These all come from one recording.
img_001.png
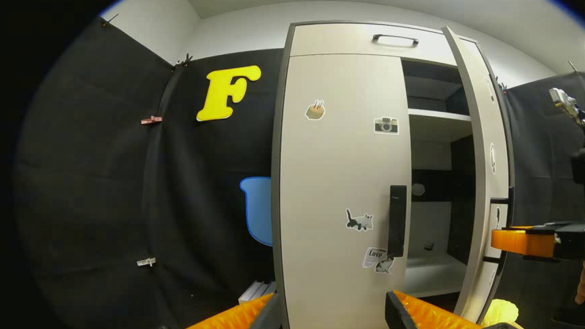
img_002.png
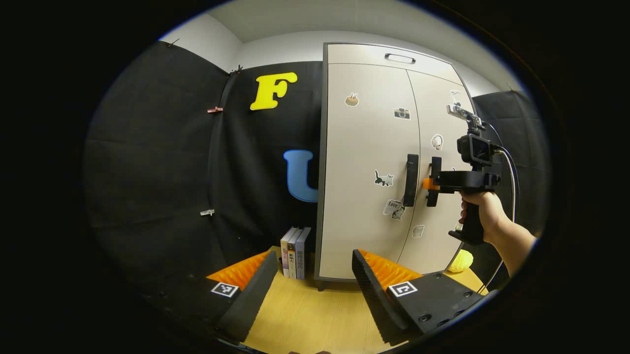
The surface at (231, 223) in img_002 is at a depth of thirty-four inches.
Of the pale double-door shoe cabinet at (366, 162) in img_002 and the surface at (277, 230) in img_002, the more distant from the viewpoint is the surface at (277, 230) in img_002.
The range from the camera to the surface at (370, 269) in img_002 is four inches.
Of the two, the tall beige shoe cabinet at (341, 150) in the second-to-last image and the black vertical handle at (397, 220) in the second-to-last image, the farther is the tall beige shoe cabinet.
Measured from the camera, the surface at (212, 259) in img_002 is twenty-eight inches away.
